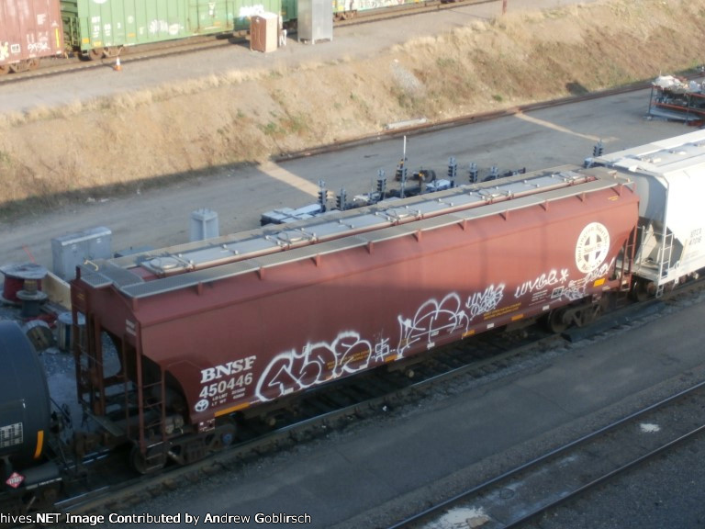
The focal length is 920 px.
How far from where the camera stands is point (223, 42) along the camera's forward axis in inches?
1592

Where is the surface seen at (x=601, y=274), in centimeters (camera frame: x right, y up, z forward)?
(522, -20, 1912)

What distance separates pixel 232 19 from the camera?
131ft

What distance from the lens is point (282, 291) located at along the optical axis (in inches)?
556

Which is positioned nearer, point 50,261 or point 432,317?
point 432,317

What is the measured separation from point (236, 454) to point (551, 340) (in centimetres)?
772

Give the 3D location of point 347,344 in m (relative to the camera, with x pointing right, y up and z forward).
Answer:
(-0.08, -1.33, 15.33)

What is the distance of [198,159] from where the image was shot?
3092 centimetres

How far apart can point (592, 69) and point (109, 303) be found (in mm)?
36400

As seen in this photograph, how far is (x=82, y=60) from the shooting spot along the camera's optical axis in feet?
120

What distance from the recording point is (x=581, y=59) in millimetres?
45116

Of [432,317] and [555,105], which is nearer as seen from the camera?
[432,317]

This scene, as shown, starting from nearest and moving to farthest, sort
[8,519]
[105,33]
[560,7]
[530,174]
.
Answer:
[8,519] → [530,174] → [105,33] → [560,7]

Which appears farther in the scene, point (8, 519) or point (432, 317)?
point (432, 317)

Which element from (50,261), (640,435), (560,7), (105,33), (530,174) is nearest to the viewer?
(640,435)

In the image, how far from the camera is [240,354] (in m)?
14.0

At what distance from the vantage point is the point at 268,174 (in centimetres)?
3065

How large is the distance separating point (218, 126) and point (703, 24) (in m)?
34.0

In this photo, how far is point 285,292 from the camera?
14.2m

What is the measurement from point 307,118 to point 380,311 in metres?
20.2

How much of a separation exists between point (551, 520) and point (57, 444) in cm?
731

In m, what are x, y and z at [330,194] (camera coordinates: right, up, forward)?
(-0.66, 2.17, 28.49)

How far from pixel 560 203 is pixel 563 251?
945mm
